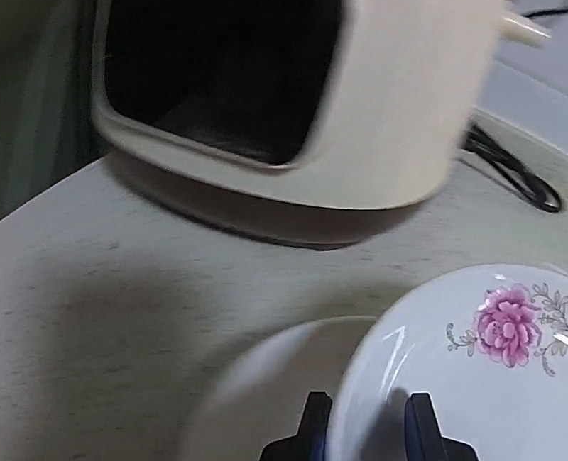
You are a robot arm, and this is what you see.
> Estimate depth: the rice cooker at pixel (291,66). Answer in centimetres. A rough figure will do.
16
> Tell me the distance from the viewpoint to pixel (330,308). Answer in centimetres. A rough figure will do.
22
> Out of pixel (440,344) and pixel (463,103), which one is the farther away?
pixel (463,103)
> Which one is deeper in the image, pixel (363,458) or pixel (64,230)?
pixel (64,230)
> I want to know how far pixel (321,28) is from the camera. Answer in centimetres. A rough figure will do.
15
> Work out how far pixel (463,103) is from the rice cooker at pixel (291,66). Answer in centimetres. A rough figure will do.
10
